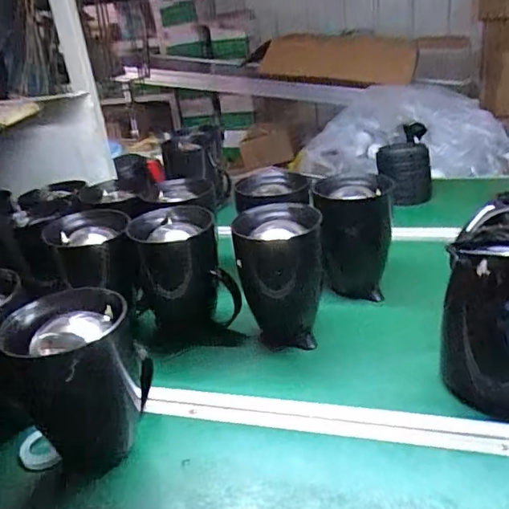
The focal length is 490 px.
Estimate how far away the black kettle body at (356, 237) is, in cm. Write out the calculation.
Endpoints: (356, 172), (354, 299)
True size ≈ 21.6 cm
Size in the image = √((356 − 354)² + (299 − 172)²) = 127 px
Depth = focal length × true size ÷ size in the image = 490 × 21.6 ÷ 127 = 83.3 cm
